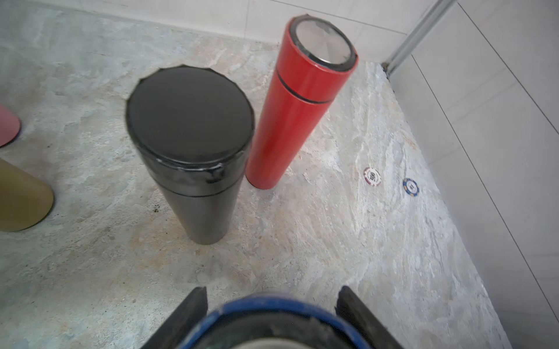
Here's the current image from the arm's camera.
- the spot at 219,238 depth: 26.9 centimeters.
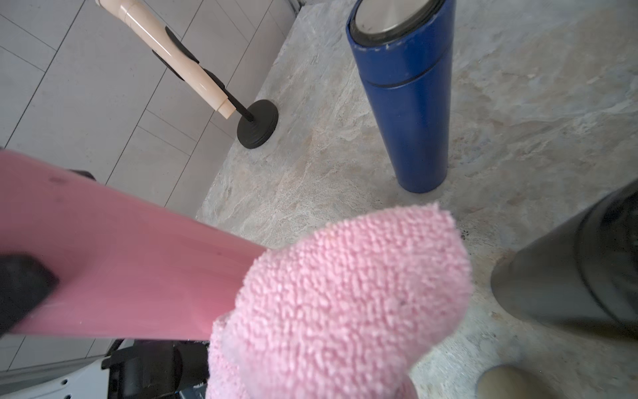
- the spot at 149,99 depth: 49.2 centimeters.
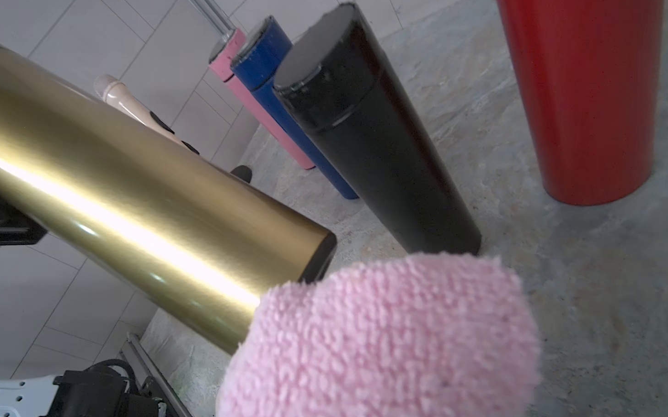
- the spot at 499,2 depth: 19.4 centimeters.
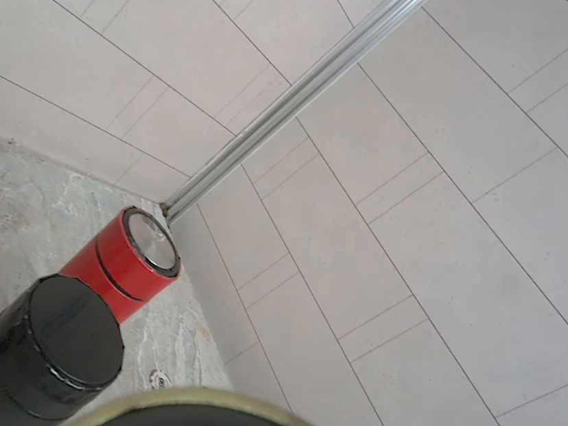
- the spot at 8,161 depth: 56.6 centimeters.
